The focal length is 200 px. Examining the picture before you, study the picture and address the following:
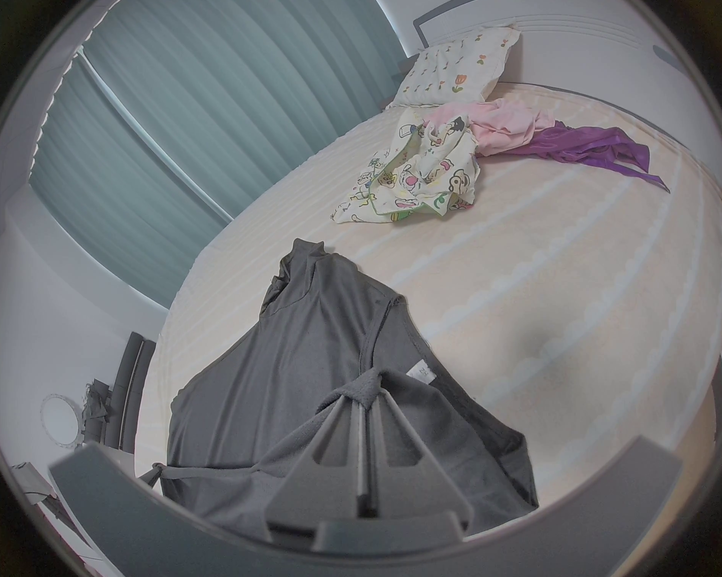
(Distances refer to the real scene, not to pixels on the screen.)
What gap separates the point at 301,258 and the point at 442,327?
0.865ft

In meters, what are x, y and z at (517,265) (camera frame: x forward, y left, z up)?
(0.171, -0.162, 0.024)

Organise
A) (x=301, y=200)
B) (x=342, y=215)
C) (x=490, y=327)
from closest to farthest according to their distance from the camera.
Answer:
(x=490, y=327) → (x=342, y=215) → (x=301, y=200)

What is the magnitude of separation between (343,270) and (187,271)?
6.982 feet

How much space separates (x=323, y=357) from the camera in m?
0.219

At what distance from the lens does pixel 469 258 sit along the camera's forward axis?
20.3 centimetres

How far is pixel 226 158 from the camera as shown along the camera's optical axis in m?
1.066

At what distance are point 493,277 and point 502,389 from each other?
108 mm

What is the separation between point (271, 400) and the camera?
219mm

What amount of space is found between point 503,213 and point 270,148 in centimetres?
151.1

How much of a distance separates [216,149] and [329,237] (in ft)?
4.713

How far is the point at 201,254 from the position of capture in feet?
3.665

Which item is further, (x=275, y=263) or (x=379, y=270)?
(x=275, y=263)

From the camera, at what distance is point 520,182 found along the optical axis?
22.0 cm

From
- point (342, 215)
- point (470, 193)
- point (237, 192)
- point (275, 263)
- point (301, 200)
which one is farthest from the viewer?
point (237, 192)

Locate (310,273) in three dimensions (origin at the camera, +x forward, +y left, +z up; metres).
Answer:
(0.288, 0.074, 0.022)

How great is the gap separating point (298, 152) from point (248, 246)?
1.030 meters

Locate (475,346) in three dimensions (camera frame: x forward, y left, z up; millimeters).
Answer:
(156, -101, -51)

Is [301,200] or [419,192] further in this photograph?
[301,200]

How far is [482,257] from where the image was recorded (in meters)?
0.196

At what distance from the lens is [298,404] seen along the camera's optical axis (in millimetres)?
200

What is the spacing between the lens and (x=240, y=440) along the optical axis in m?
0.202

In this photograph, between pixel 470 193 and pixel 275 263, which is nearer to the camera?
pixel 470 193
